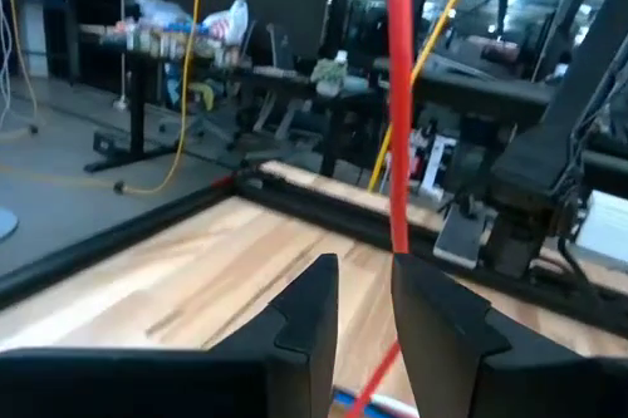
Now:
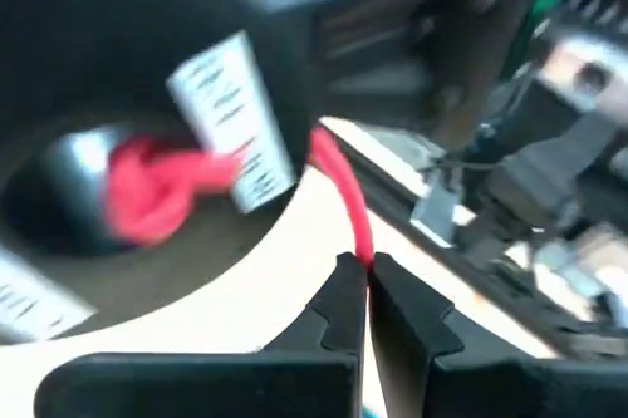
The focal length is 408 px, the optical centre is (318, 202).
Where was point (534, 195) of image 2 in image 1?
[542, 194]
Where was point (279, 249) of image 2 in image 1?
hidden
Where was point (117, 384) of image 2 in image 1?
on the gripper
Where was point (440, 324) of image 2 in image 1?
on the gripper
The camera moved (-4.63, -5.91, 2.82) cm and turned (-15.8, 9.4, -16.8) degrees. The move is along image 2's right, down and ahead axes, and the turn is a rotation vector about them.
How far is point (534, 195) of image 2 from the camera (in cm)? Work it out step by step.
In image 1: (542, 194)
Lens distortion: small
With the camera's turn undone = (542, 194) rotated by (15.8, -9.4, 16.8) degrees = (475, 138)
Parallax in x = 475 - 534 = -59 px
Pixels from centre = 475 - 318 = 157 px
Depth = (focal length * move right - pixels from centre * move ahead) / parallax = (408 * (-4.63) - 157 * 2.82) / (-59) = (-1889.04 - 442.74) / (-59) = -2331.78 / (-59) = 39.5 cm
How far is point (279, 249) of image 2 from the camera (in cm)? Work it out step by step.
In image 1: hidden, so can't triangulate
Depth: about 35.3 cm
